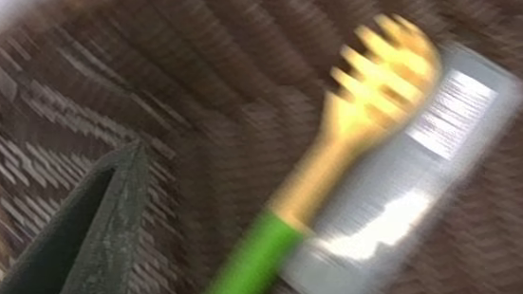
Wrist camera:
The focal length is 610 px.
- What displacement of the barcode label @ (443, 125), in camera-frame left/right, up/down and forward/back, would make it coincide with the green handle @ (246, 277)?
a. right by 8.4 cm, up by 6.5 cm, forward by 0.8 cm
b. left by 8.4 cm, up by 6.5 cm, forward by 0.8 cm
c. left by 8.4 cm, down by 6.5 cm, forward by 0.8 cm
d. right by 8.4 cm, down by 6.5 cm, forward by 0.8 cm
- c.
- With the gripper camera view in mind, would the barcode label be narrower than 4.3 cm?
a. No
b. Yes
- b.
